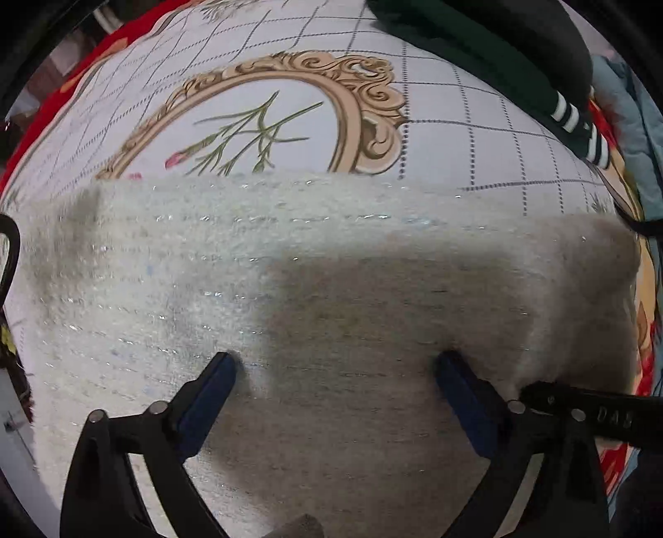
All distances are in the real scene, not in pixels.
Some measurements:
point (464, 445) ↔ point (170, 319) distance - 0.16 m
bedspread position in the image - (456, 124)
